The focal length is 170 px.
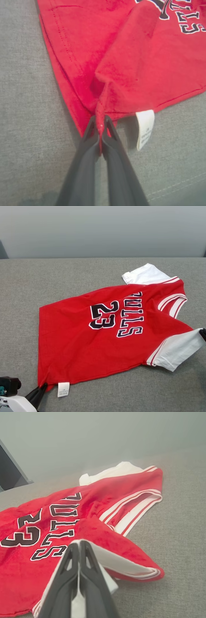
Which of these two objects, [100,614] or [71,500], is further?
[71,500]

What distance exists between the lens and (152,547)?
226mm

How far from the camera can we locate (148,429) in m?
0.626

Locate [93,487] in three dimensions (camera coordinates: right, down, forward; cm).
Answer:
(-1.7, -4.8, 30.6)

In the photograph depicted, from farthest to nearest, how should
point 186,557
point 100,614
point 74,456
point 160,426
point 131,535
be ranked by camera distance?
point 74,456 > point 160,426 > point 131,535 > point 186,557 > point 100,614

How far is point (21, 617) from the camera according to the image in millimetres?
213

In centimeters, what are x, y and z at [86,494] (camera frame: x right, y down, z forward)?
(-2.8, -3.7, 30.4)

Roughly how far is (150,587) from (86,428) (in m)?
0.630

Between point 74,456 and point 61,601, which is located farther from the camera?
point 74,456

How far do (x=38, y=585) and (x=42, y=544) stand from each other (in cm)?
7.3

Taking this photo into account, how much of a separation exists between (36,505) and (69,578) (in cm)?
29.9

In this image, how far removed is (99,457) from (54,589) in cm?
72.8

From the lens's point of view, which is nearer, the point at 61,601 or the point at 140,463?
the point at 61,601

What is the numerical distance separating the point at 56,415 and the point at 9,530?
20.30 inches

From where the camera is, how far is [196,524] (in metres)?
0.232

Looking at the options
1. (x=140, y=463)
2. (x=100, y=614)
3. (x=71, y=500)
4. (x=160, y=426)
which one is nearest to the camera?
(x=100, y=614)

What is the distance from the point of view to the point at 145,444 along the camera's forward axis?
2.188 feet

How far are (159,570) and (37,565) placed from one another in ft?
0.572

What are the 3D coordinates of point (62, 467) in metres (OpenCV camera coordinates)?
(-0.196, -0.232, 0.822)

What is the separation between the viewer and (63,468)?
82.3 cm

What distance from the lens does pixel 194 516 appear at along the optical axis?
241 millimetres

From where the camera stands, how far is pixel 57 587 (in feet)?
0.217

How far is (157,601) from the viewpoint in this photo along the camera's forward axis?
0.594ft
